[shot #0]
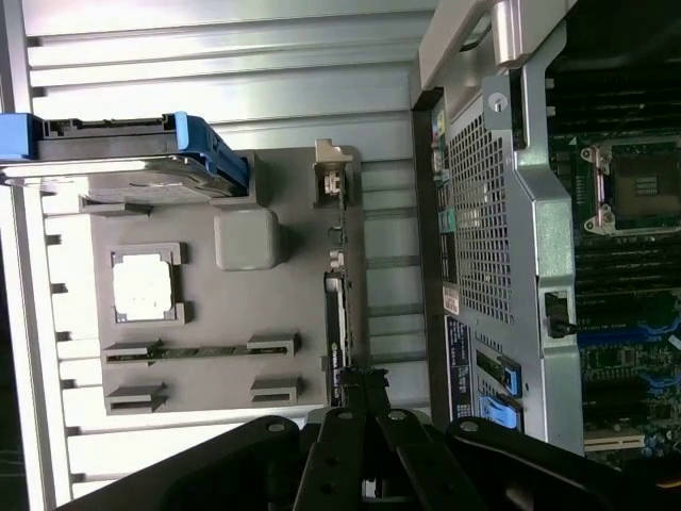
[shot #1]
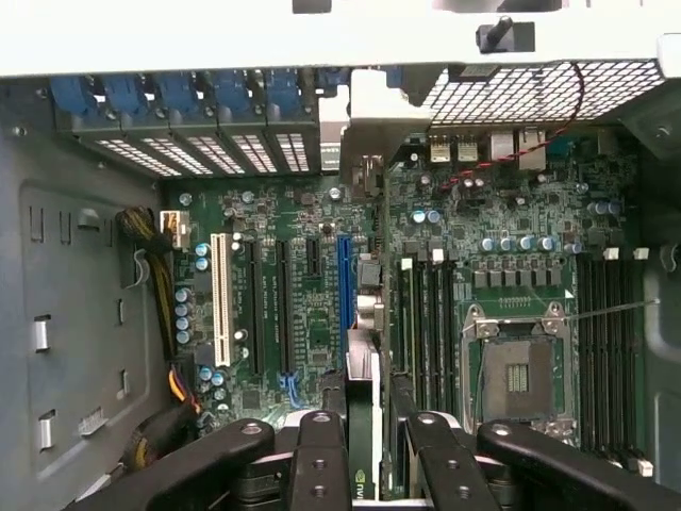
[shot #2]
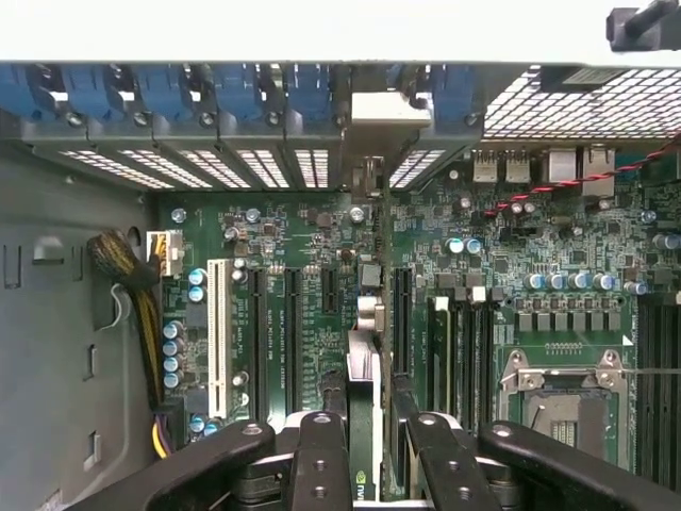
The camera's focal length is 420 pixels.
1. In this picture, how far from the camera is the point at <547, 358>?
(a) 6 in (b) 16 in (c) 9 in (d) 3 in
(c)
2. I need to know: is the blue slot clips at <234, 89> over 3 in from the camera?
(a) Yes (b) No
(a)
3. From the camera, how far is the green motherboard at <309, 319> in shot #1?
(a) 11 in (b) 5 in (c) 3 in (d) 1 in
(a)
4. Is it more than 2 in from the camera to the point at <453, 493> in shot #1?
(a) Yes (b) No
(a)
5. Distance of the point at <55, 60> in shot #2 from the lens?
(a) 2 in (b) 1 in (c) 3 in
(c)
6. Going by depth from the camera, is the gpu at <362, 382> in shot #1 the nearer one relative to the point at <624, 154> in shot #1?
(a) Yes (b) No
(a)
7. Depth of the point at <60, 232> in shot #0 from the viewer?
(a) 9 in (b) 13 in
(b)
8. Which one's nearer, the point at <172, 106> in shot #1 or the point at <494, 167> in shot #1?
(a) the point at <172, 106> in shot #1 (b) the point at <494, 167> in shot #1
(a)
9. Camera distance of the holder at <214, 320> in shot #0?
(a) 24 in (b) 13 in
(b)
